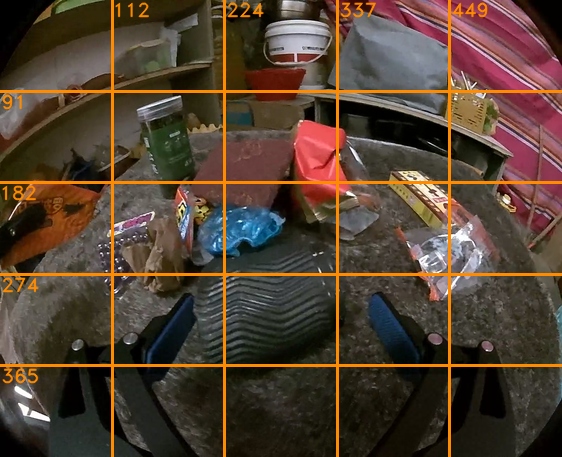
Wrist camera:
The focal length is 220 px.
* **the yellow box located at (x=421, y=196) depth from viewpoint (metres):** 0.20
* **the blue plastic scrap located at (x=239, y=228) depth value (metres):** 0.13
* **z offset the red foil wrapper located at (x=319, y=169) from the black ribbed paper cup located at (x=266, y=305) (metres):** 0.06
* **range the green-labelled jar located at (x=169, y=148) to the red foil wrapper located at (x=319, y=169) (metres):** 0.18
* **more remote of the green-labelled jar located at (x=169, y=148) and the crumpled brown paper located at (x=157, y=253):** green-labelled jar
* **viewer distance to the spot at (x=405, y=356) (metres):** 0.07
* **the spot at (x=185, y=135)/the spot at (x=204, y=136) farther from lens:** spot at (x=204, y=136)
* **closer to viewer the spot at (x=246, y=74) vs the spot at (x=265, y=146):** spot at (x=265, y=146)
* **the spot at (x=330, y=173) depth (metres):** 0.16
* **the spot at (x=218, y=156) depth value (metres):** 0.18
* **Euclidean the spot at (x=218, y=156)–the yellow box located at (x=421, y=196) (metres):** 0.22
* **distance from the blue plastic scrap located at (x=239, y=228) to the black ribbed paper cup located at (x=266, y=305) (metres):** 0.05
